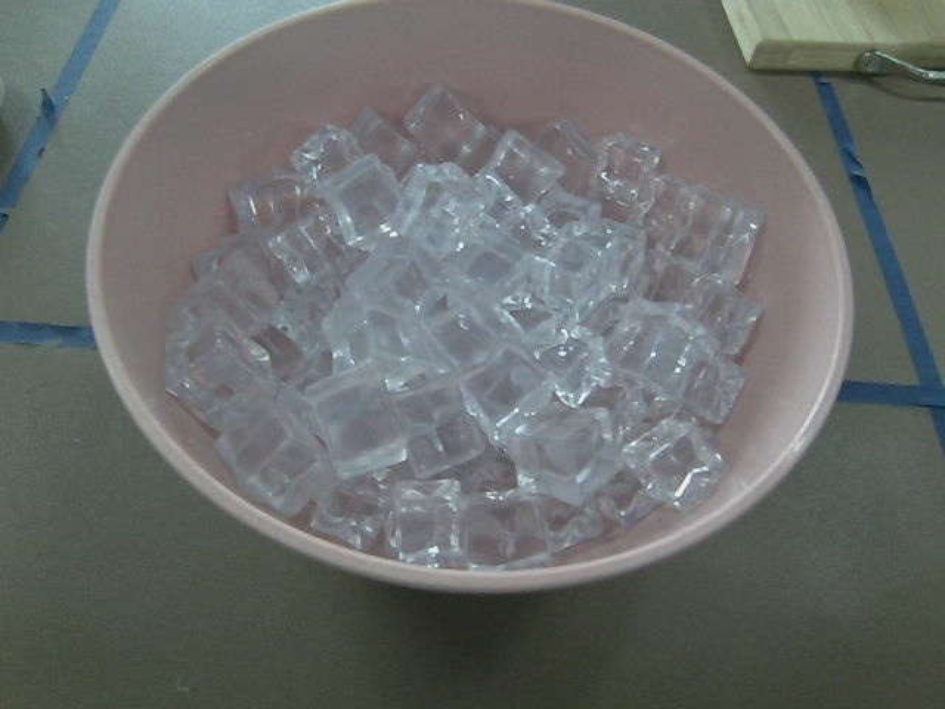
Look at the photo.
Q: Would you mind estimating how wide the ice at pixel (566,457) is in inches?
A: 1.1 inches
Q: Need to know the nearer one: the pink bowl at pixel (526,62) or the ice at pixel (566,457).
A: the ice
